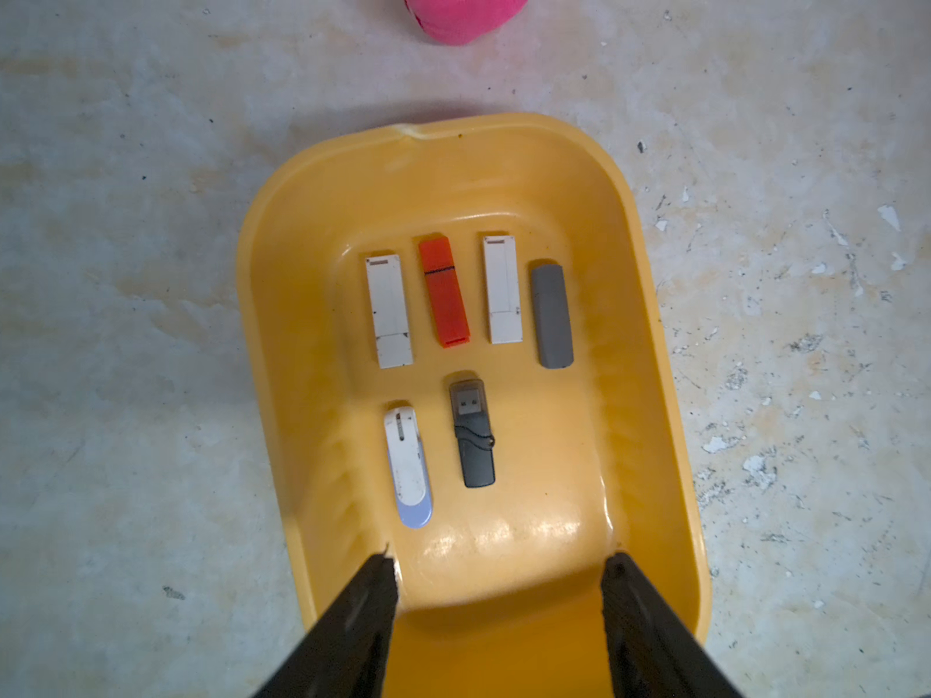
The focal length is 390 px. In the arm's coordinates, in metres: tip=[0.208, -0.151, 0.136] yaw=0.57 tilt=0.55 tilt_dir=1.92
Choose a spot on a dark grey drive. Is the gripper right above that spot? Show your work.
Dark grey drive: pixel (473, 440)
Where the gripper would land: (479, 464)
Offset right in the image ≈ -0.003 m
Offset up in the image ≈ 0.012 m
Image right, in the arm's axes = (cos(yaw), sin(yaw)) = (cos(0.57), sin(0.57)) = (0.842, 0.540)
Image up, in the arm's axes = (-sin(yaw), cos(yaw)) = (-0.540, 0.842)
Move = offset right · image right + offset up · image up = -0.003 · (0.842, 0.540) + 0.012 · (-0.540, 0.842) = (-0.009, 0.008) m
New position = tip + move = (0.208, -0.151) + (-0.009, 0.008) = (0.199, -0.143) m
Distance to move = √((-0.009)² + 0.008²) = 0.012 m
Lined up (within 0.02 m)? 0.012 < 0.02, so yes
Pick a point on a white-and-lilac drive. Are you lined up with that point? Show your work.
White-and-lilac drive: pixel (407, 465)
Where the gripper would land: (479, 464)
Offset right in the image ≈ -0.037 m
Offset up in the image ≈ 0.001 m
Image right, in the arm's axes = (cos(yaw), sin(yaw)) = (cos(0.57), sin(0.57)) = (0.842, 0.540)
Image up, in the arm's axes = (-sin(yaw), cos(yaw)) = (-0.540, 0.842)
Move = offset right · image right + offset up · image up = -0.037 · (0.842, 0.540) + 0.001 · (-0.540, 0.842) = (-0.032, -0.019) m
New position = tip + move = (0.208, -0.151) + (-0.032, -0.019) = (0.176, -0.170) m
Distance to move = √((-0.032)² + (-0.019)²) = 0.037 m
Lined up (within 0.02 m)? 0.037 ≥ 0.02, so no
